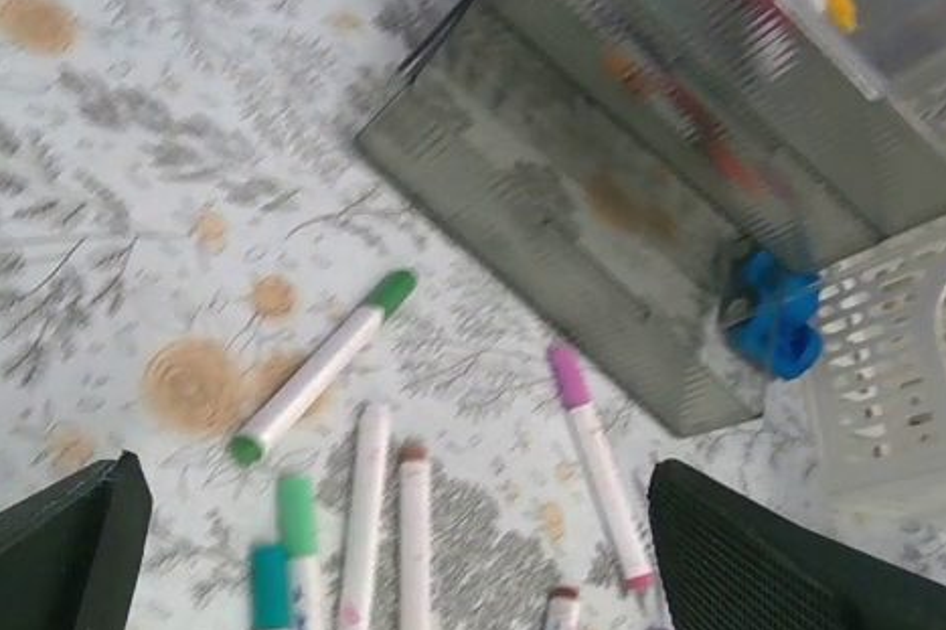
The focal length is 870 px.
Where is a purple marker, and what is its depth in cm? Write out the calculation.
Position in the image: (564, 361)
Endpoints: (558, 345), (642, 590)
Apparent span = √((642 - 558)² + (590 - 345)²) = 259 px
True span ≈ 12.6 cm
Depth = focal length × true span / apparent span = 870 × 12.6 / 259 = 42.3 cm
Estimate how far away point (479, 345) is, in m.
0.419
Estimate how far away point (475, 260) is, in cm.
43.7
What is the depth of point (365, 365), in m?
0.379
